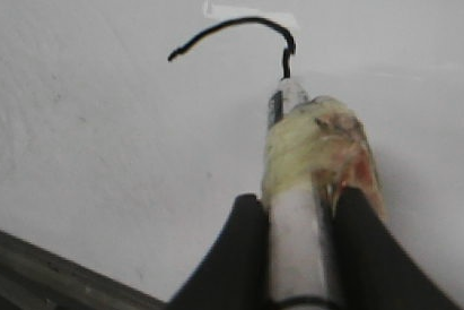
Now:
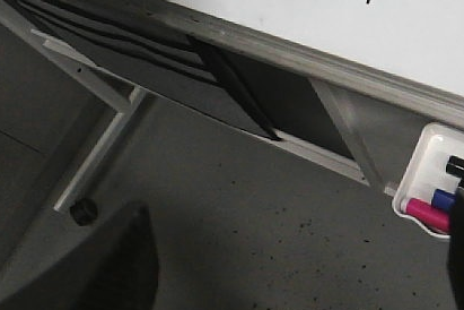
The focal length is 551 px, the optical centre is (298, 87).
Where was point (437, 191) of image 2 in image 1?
out of view
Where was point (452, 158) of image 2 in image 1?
out of view
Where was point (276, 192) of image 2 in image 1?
out of view
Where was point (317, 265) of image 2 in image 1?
out of view
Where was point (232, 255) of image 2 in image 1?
out of view
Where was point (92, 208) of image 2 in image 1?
out of view
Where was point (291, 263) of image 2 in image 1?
out of view
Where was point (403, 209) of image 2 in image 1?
out of view
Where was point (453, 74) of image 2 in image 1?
out of view
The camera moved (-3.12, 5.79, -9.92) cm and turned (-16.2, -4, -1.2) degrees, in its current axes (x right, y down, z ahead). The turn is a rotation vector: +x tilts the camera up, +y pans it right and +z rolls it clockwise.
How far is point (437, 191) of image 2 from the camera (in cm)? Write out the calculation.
Same point in image 1: out of view, so can't triangulate
Estimated depth ~ 46.1 cm
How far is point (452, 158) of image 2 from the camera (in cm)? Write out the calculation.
Same point in image 1: out of view, so can't triangulate
Estimated depth ~ 46.7 cm
